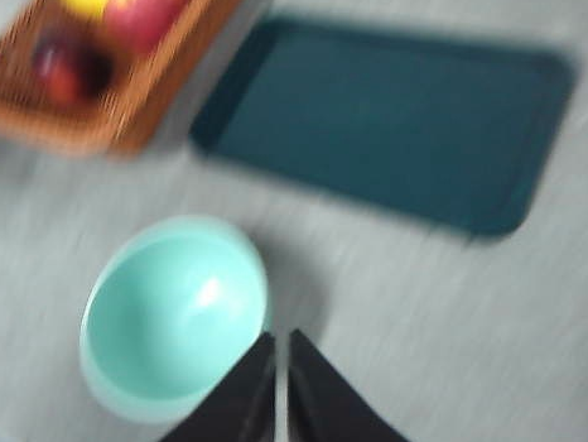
> how much to nudge the hand left or right for the dark green tray seen at (x=433, y=129)
Right 11.0 cm
> Would the gripper have to move left or right to meet the bowl seen at (x=177, y=306)?
Left
> How deep is the dark green tray seen at (x=433, y=129) relative to the fingertips, in the gripper's pointing direction?
29.6 cm
> Can you tell how far the bowl seen at (x=177, y=306) is from the camera?
38.3 cm
